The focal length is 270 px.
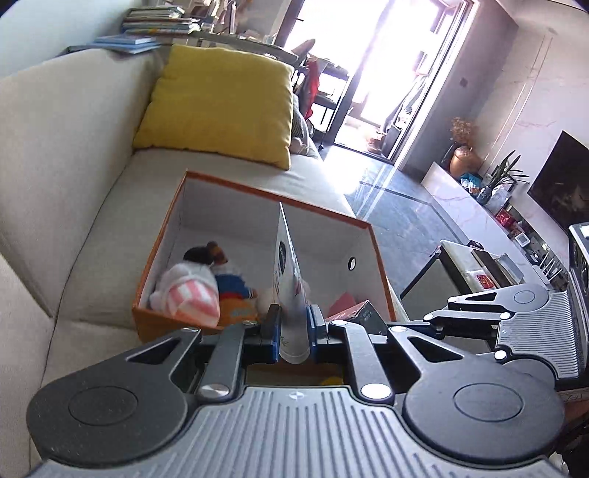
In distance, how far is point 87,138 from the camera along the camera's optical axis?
0.38 meters

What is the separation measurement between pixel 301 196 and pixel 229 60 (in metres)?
0.51

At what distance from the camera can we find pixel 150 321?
0.23m

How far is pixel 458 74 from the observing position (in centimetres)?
202.3

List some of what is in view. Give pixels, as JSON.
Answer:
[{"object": "photo card box", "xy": [363, 313]}, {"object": "Vaseline tube", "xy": [290, 290]}]

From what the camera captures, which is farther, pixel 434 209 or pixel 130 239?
pixel 434 209

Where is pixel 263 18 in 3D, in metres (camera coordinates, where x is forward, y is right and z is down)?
(1.543, -0.234, -1.741)

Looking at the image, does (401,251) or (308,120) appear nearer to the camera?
(401,251)

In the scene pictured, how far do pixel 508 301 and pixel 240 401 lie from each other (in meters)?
0.20

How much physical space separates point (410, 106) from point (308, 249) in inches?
120.83

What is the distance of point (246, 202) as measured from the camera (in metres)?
0.40

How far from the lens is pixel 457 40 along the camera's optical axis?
183.7 centimetres

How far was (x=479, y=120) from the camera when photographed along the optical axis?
220.2 cm

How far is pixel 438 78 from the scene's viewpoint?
7.125 feet

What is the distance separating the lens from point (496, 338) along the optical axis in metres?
0.13

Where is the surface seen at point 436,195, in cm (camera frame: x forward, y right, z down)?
(250.7, 145.9, -53.1)

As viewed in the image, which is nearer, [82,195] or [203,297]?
[203,297]

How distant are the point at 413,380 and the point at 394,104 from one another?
12.043ft
